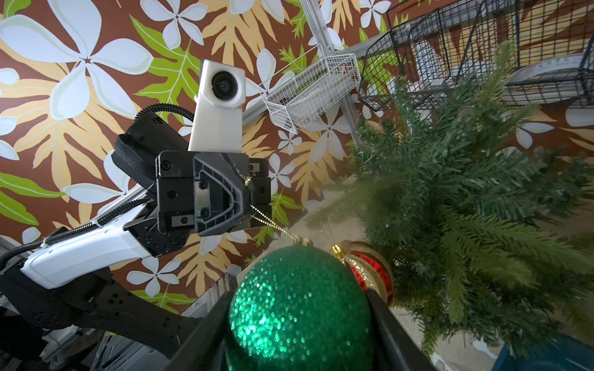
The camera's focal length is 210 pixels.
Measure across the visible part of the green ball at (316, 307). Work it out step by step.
Real size: about 5.0 cm
Edge pixels: (230, 308), (368, 307)
Size in pixels = sqrt((368 - 230)^2 + (308 - 307)^2) = 138 px
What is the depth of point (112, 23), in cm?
48.9
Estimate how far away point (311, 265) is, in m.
0.075
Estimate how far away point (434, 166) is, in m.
0.207
